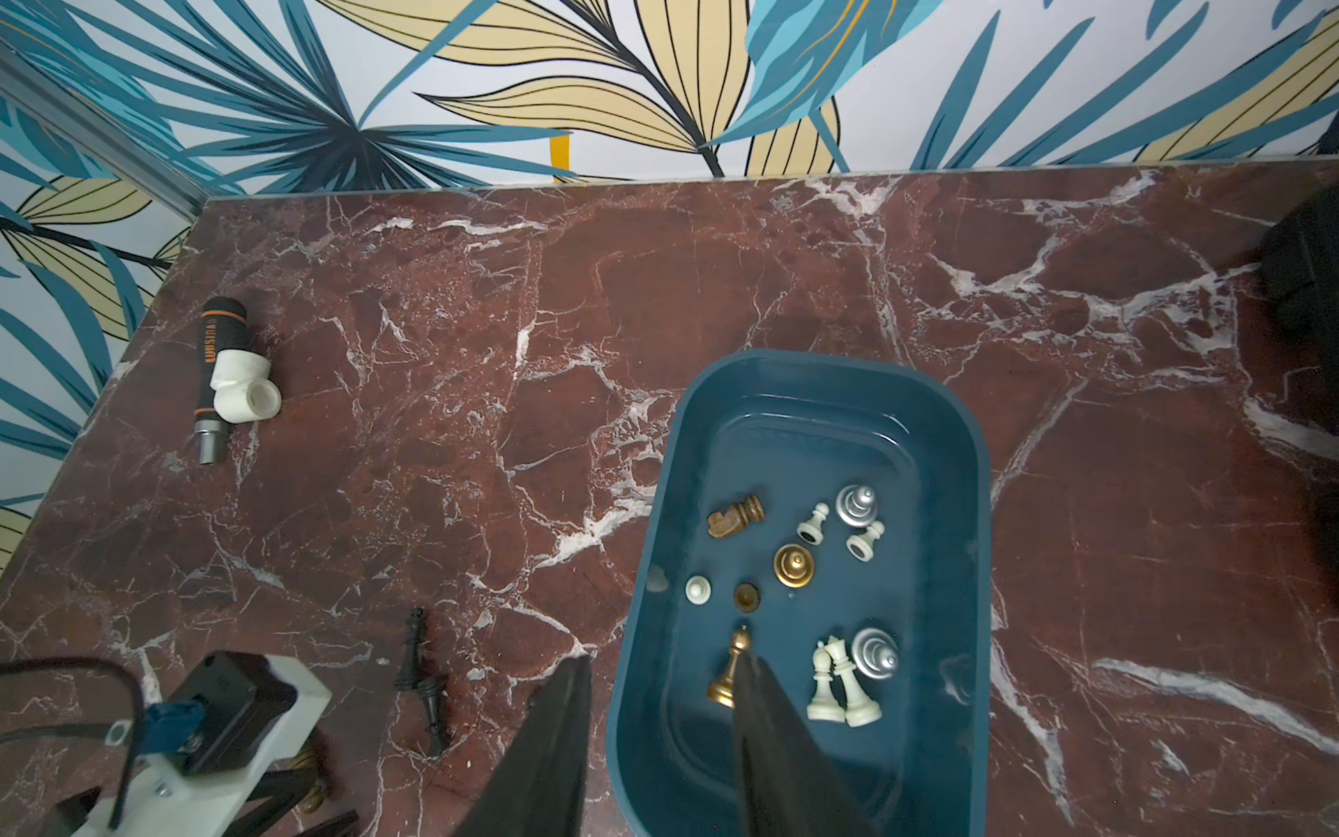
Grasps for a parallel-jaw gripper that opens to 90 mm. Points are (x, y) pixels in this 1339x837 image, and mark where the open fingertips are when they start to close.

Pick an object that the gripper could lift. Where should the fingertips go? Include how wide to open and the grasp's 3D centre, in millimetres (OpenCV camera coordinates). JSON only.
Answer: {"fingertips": [[758, 548], [829, 589]], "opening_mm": 47, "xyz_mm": [86, 92, 299]}

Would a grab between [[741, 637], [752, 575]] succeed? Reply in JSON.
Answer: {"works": false, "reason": "blocked"}

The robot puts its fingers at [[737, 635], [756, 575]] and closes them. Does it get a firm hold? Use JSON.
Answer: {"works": false, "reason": "blocked"}

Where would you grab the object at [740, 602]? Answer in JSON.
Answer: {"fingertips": [[716, 595], [778, 600]]}

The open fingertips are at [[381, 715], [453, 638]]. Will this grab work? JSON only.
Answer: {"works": true}

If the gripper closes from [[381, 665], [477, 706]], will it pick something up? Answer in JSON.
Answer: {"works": true}

